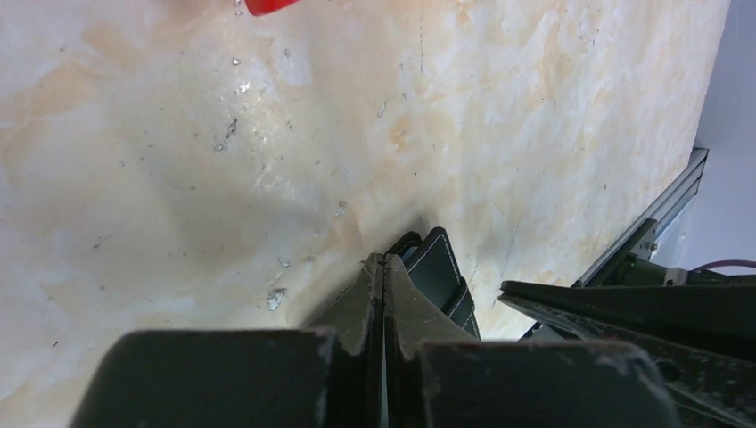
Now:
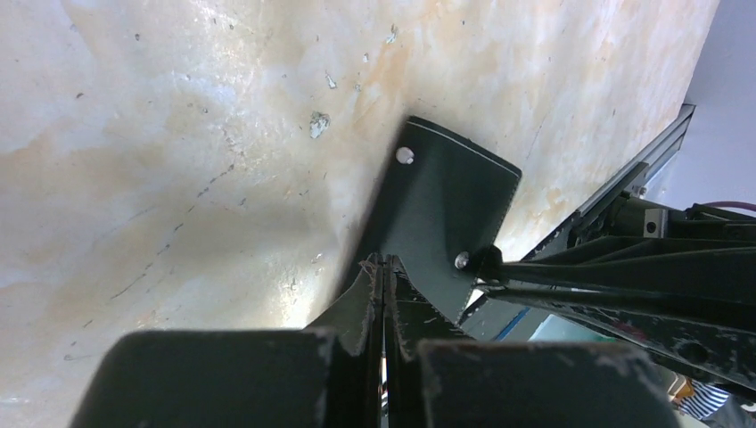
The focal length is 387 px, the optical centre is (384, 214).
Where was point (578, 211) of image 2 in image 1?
[578, 282]
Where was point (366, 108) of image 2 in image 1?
[323, 271]
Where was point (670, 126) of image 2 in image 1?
[681, 175]
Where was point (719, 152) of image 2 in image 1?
[740, 195]
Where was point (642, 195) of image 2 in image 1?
[653, 252]
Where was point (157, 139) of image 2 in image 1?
hidden
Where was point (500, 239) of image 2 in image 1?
[488, 332]
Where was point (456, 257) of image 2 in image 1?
hidden
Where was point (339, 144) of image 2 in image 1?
[299, 306]
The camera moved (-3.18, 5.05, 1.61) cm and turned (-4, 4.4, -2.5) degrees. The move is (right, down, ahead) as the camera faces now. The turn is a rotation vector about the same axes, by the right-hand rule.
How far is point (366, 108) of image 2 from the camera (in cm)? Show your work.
In image 1: (323, 271)
Lens distortion: small
Without the rotation = (323, 271) rotated by (4, -4.4, 2.5) degrees = (291, 241)
Parallax in y = 241 − 108 = 133 px
Pixels from centre = 241 − 214 = 27 px
Depth = (focal length × move down − pixels from centre × move ahead) ÷ parallax = (387 × 5.05 − 27 × 1.61) ÷ 133 = (1954.35 − 43.47) ÷ 133 = 1910.88 ÷ 133 = 14.4 cm
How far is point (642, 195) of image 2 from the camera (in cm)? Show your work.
In image 1: (653, 252)
Lens distortion: small
Without the rotation = (653, 252) rotated by (4, -4.4, 2.5) degrees = (609, 234)
Parallax in y = 234 − 195 = 39 px
Pixels from centre = 234 − 214 = 20 px
Depth = (focal length × move down − pixels from centre × move ahead) ÷ parallax = (387 × 5.05 − 20 × 1.61) ÷ 39 = (1954.35 − 32.2) ÷ 39 = 1922.15 ÷ 39 = 49.3 cm
